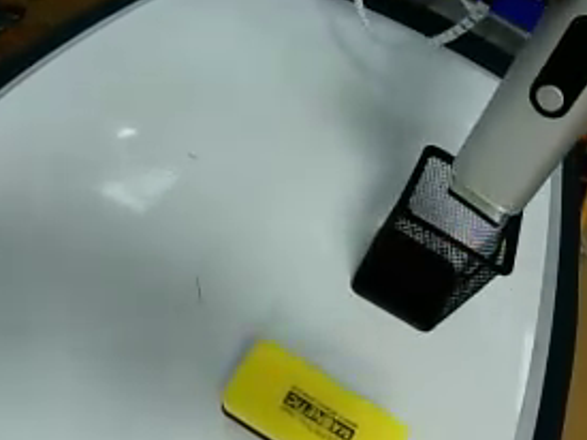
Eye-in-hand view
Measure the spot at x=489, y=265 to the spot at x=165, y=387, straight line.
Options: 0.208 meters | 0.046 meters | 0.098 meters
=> 0.208 meters
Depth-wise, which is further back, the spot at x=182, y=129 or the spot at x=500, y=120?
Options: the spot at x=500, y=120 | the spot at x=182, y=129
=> the spot at x=182, y=129
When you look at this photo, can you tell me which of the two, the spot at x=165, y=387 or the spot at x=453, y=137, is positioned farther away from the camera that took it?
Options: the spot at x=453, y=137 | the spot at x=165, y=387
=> the spot at x=453, y=137
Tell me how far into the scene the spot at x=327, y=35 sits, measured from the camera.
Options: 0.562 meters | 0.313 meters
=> 0.562 meters
